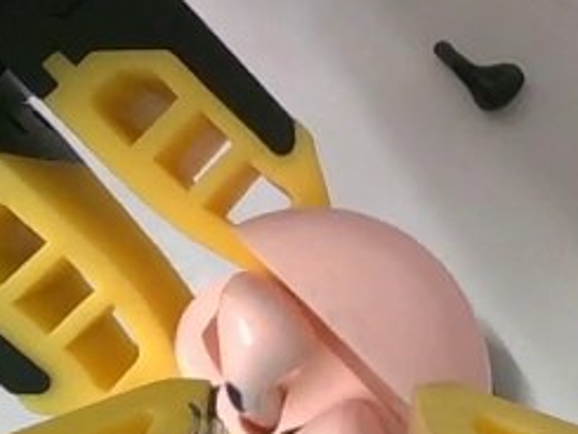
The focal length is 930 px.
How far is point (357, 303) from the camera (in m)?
0.125
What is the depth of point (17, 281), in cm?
13.9
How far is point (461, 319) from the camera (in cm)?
12.8
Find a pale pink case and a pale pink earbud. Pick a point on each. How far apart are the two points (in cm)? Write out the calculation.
Pale pink case: at (395, 326), depth ~ 12.4 cm
Pale pink earbud: at (265, 338), depth ~ 12.0 cm
Offset in the image plane ~ 1.7 cm
Depth offset = 12.4 - 12.0 = 0.4 cm
Straight-line distance = sqrt(offset in the image plane**2 + depth offset**2) = sqrt(1.7**2 + 0.4**2) = 1.7 cm
